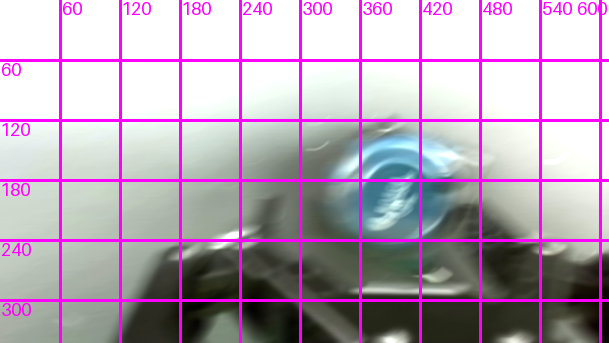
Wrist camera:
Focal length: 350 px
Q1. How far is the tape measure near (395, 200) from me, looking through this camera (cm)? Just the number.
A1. 15.2

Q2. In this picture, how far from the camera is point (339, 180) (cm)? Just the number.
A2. 15.5

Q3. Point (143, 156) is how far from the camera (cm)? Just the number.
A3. 18.9

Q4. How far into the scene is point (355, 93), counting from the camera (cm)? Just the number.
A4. 17.4

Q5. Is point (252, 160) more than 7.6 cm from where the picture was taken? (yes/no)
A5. yes

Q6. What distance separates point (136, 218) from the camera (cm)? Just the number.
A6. 20.0

